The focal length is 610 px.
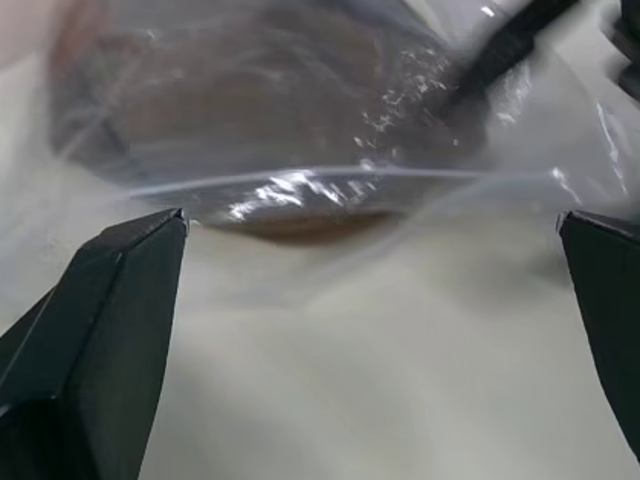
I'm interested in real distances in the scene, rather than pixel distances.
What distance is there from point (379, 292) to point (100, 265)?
17.6cm

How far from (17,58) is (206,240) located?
0.537 ft

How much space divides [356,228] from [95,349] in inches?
7.75

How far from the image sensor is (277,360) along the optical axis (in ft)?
0.732

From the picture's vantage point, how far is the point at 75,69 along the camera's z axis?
29.3cm

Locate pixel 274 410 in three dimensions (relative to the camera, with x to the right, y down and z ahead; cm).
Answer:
(-1.6, 5.9, 21.1)

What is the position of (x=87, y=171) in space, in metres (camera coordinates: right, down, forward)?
(-0.102, -0.030, 0.262)

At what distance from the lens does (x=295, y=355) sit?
225 mm

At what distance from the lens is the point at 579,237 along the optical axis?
0.099 m

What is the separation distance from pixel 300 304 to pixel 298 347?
0.060 ft

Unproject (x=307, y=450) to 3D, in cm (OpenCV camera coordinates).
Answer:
(-0.4, 6.9, 20.3)

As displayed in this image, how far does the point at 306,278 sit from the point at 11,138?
15.5 centimetres

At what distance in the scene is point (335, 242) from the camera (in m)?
0.253

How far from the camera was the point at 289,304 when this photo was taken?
0.779 ft

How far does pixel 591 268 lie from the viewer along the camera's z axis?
0.094 meters

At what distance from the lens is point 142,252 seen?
0.080 meters

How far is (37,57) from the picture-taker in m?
0.313
